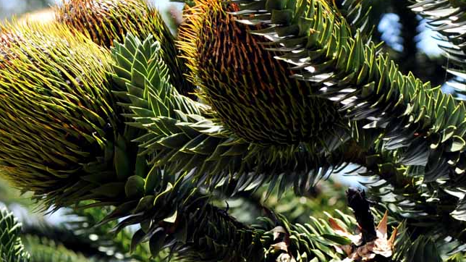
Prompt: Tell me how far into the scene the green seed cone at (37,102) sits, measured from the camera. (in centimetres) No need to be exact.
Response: About 119 cm

